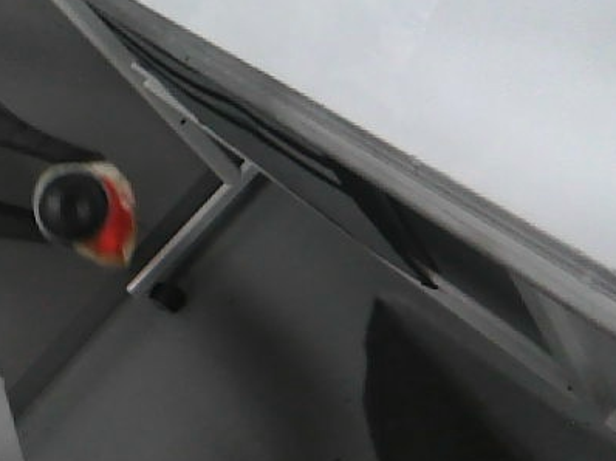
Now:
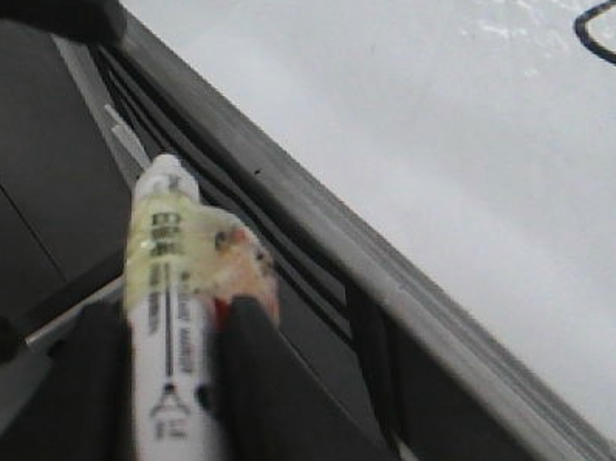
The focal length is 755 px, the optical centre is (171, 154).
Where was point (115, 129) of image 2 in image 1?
[147, 83]
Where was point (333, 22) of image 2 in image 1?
out of view
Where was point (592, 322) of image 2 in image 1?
[382, 80]
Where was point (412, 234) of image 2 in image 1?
[282, 64]
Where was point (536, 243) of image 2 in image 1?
[343, 39]
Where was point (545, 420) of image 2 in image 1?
[374, 157]
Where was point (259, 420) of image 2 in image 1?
on the gripper
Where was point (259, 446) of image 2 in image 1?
on the gripper
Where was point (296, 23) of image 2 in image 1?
out of view
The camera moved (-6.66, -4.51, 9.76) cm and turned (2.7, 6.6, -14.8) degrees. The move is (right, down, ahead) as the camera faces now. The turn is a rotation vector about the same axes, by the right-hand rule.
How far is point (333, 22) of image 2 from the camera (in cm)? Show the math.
In image 1: out of view, so can't triangulate
Depth by eye ~ 30.3 cm
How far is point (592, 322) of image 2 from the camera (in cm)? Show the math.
In image 1: (382, 80)
Lens distortion: small
Without the rotation = (382, 80) rotated by (-2.7, -6.6, 14.8) degrees = (298, 161)
Disparity in x = 298 - 592 = -294 px
Pixels from centre = 298 - 171 = 127 px
Depth = (focal length * move right - pixels from centre * move ahead) / disparity = (755 * (-6.66) - 127 * 9.76) / (-294) = (-5028.3 - 1239.52) / (-294) = -6267.82 / (-294) = 21.3 cm
